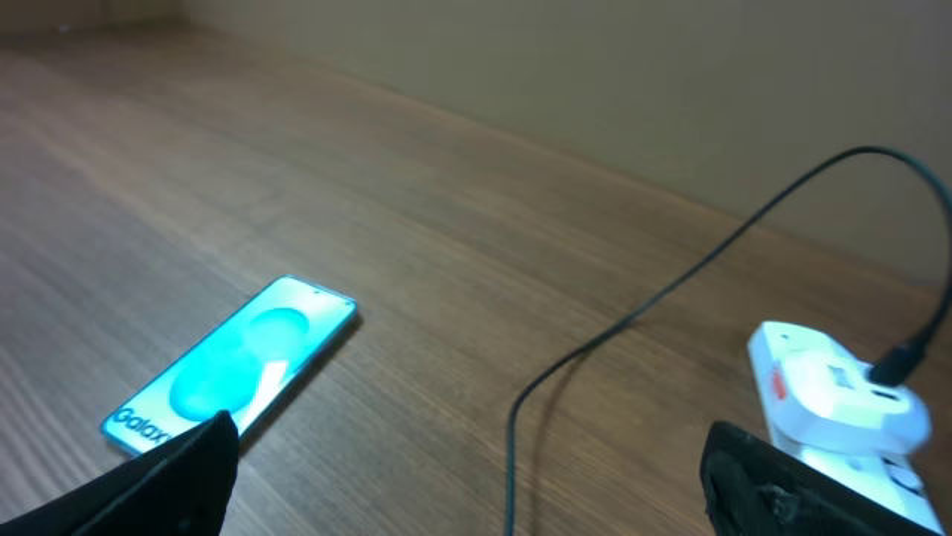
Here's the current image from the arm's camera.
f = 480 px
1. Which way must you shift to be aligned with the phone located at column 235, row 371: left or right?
Left
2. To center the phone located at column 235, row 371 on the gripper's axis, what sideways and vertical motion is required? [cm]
13.9 cm left, 10.1 cm down
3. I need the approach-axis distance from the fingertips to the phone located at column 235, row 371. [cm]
15.7 cm
